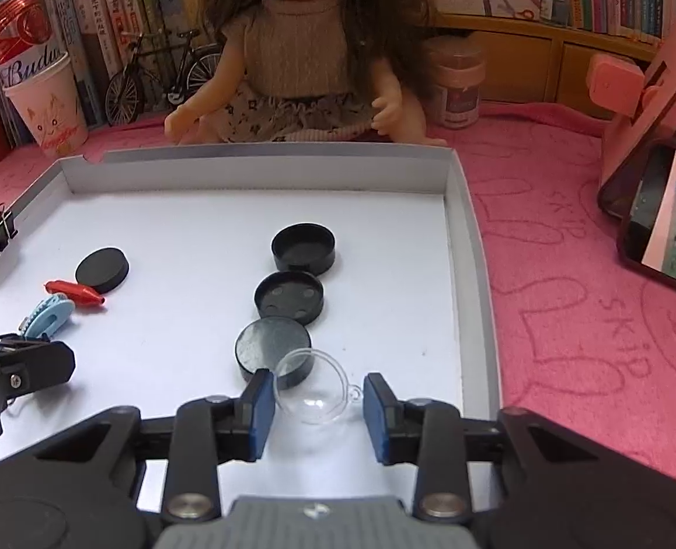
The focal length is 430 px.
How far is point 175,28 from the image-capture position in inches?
15.02

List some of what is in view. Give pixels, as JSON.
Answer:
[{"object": "clear dome", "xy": [314, 387]}]

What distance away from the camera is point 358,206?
26.9 centimetres

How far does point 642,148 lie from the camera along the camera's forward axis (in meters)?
0.209

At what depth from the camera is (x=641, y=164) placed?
214 millimetres

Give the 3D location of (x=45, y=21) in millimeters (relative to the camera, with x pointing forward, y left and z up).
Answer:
(299, 283, 250)

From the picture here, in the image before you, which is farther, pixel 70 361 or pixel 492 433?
pixel 70 361

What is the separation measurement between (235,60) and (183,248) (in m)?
0.174

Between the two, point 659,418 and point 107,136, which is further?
point 107,136

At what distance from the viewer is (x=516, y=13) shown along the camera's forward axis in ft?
1.079

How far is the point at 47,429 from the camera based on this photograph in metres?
0.161

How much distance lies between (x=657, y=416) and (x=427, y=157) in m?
0.199

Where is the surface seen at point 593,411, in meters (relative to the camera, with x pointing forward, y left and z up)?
(0.163, -0.114, -0.060)

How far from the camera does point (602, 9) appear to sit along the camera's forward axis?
316mm

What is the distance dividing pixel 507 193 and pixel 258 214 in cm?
16.9

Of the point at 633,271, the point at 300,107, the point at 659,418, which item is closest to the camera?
the point at 659,418

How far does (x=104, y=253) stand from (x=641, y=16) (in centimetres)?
55.2

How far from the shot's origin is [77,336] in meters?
0.202
